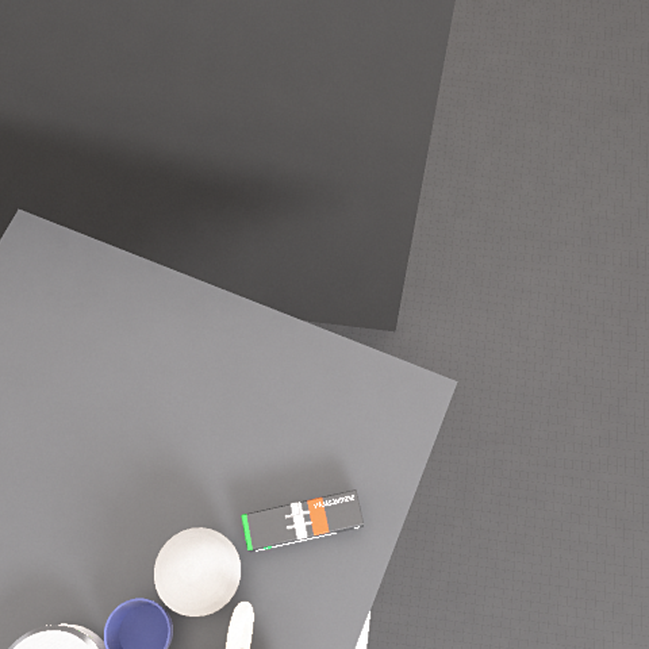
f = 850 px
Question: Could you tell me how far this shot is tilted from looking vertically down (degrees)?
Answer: 19

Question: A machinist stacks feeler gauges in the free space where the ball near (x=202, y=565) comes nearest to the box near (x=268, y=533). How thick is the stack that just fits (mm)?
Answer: 8

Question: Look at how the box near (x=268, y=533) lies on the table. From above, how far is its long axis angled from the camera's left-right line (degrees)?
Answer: 12

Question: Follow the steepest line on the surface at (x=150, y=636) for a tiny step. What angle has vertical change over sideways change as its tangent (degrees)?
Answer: 0

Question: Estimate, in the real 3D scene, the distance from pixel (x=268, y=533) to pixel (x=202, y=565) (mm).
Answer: 66

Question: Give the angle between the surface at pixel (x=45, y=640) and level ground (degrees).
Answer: 0

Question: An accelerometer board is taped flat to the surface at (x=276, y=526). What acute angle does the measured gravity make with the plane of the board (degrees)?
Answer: 90

